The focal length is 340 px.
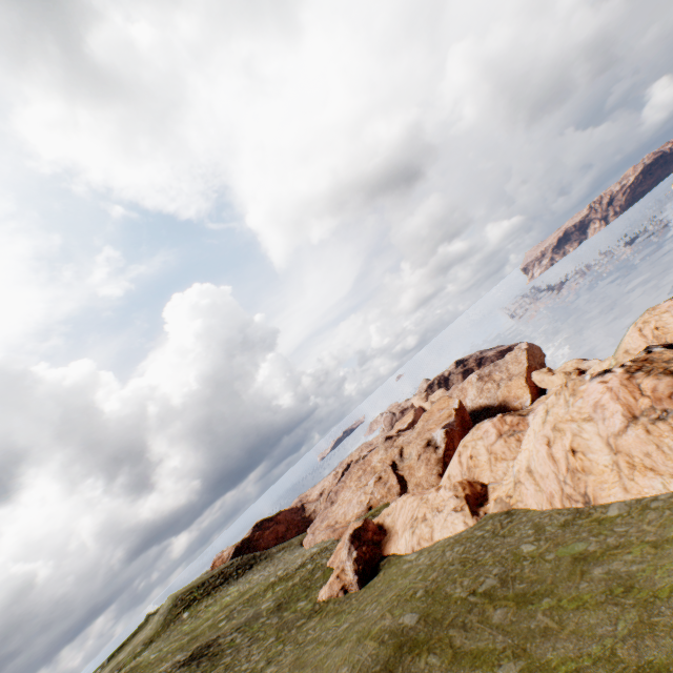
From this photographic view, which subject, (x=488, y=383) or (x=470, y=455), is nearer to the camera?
(x=470, y=455)

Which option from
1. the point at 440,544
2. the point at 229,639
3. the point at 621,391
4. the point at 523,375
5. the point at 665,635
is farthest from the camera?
the point at 523,375

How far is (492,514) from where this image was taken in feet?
81.3

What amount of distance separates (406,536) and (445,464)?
1996 cm

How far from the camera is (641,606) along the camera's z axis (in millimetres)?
10625

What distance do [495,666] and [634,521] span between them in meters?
9.42

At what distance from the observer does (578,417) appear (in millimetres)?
20578

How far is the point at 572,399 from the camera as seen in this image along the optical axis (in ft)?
72.0

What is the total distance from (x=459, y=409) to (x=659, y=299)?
4445 cm

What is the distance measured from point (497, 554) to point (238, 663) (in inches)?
776

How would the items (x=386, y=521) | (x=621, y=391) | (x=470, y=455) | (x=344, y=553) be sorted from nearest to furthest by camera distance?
(x=621, y=391) → (x=344, y=553) → (x=470, y=455) → (x=386, y=521)

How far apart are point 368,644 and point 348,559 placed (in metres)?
16.5

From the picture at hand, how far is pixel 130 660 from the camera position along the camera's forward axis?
151 ft

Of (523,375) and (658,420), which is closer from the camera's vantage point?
(658,420)

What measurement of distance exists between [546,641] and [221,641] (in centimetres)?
2760

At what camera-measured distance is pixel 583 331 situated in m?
79.4

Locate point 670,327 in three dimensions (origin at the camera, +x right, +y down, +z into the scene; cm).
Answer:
(3603, -96, 3631)

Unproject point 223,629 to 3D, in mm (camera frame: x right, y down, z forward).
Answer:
(-11107, 28775, 33062)

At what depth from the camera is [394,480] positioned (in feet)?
173

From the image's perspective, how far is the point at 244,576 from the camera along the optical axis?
53281mm

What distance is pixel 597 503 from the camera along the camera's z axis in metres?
18.5

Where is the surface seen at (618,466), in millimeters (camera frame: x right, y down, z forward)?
(15339, 7055, 18281)

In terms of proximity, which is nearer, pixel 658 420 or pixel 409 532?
pixel 658 420
